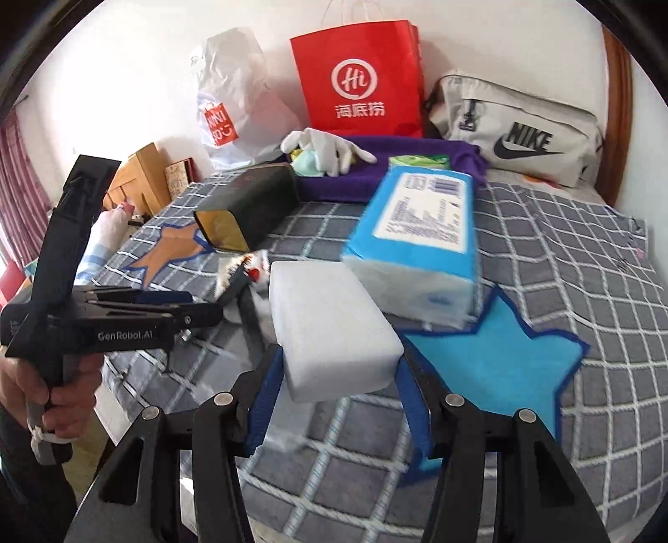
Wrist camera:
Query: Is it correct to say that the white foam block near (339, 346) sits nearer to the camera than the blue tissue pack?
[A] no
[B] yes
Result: B
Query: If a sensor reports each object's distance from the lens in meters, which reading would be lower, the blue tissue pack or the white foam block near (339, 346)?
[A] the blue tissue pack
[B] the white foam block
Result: B
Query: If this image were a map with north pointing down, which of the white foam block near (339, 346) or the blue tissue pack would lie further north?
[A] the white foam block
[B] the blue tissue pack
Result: A
